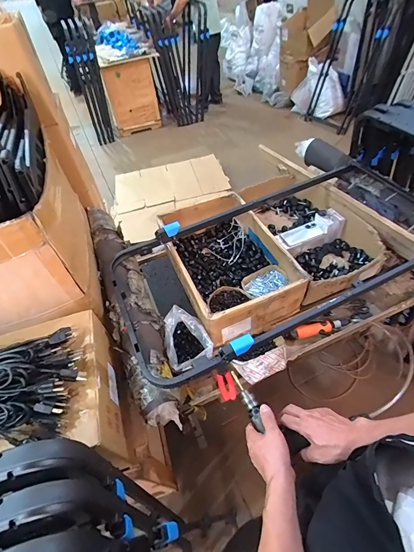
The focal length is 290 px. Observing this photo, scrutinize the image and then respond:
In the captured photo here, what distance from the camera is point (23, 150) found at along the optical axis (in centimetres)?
69.3

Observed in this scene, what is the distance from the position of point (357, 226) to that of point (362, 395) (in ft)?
2.737

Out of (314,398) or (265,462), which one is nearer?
(265,462)

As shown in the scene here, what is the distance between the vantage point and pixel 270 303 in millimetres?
887

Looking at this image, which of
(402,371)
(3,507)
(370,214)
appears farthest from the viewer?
(402,371)

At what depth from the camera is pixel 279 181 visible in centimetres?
131.2

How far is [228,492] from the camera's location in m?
1.283

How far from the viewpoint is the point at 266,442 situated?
1.850ft

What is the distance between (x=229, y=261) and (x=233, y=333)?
326mm

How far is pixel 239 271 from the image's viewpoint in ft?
3.669

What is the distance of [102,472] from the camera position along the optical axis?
22.64 inches

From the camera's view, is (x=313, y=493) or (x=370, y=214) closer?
(x=313, y=493)

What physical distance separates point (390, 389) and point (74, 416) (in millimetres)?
1361

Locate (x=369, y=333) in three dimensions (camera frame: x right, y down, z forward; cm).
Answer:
(89.1, 31.3, 160.6)

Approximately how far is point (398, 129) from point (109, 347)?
1224 millimetres

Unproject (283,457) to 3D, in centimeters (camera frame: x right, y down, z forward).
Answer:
(14.0, 33.3, 53.8)

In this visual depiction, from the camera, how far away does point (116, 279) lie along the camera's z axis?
89.4cm

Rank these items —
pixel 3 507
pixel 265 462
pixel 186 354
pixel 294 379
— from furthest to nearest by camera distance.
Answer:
1. pixel 294 379
2. pixel 186 354
3. pixel 265 462
4. pixel 3 507

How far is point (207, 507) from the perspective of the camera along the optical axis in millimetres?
1217

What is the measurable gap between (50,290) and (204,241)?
0.671m

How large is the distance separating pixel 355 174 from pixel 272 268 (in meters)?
0.553

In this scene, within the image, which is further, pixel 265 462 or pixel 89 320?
pixel 89 320

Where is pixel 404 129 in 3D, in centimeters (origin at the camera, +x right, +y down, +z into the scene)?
(70.4, -52.3, 104.4)
